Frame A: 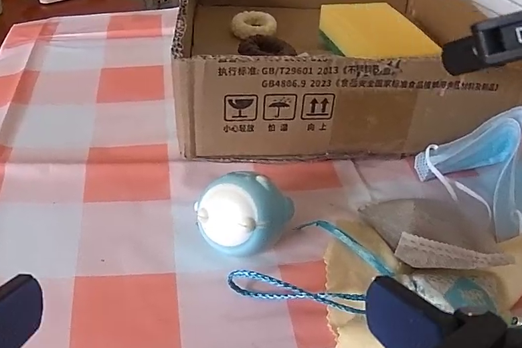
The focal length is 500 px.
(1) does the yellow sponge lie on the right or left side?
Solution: right
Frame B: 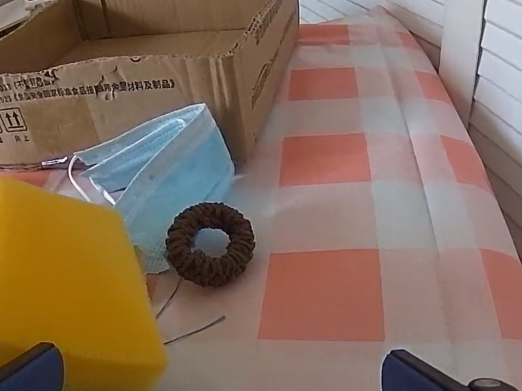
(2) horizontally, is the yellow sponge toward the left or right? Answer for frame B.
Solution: left
